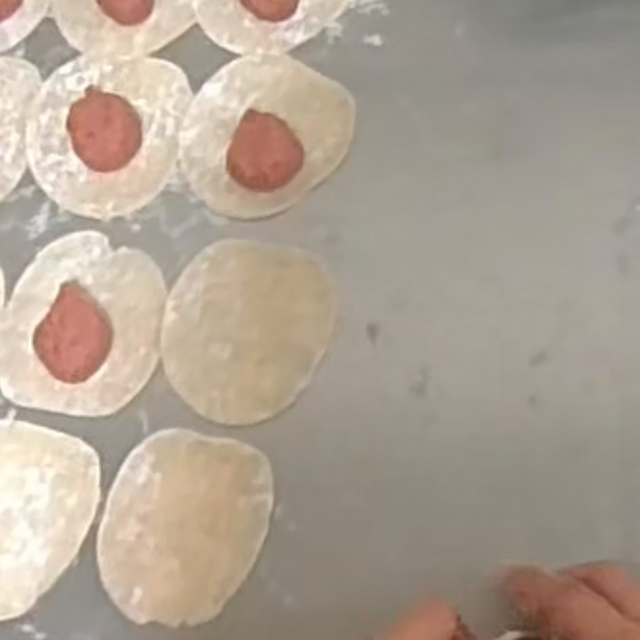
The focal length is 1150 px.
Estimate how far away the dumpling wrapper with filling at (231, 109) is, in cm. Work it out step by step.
Edges: (179, 134), (354, 134)
Physical size ≈ 8.4 cm
Size in pixels = 354 − 179 = 175 px
Distance from the camera = focal length × physical size / size in pixels = 1150 × 8.4 / 175 = 55.2 cm
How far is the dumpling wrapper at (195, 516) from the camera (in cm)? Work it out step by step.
Edges: (185, 428), (185, 627)
Physical size ≈ 8.5 cm
Size in pixels = 627 − 428 = 199 px
Distance from the camera = focal length × physical size / size in pixels = 1150 × 8.5 / 199 = 49.1 cm
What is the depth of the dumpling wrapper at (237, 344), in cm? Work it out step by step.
Edges: (248, 239), (248, 426)
Physical size ≈ 8.5 cm
Size in pixels = 426 − 239 = 187 px
Distance from the camera = focal length × physical size / size in pixels = 1150 × 8.5 / 187 = 52.3 cm
